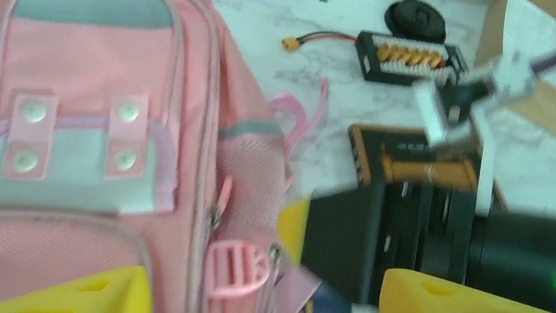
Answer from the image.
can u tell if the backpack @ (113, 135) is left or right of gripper Left, as far as I can tell.
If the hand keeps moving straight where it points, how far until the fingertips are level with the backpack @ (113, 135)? The backpack @ (113, 135): 160 mm.
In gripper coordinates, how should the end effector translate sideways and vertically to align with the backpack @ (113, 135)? It's 100 mm left and 35 mm down.
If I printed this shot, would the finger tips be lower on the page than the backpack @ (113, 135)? Yes.
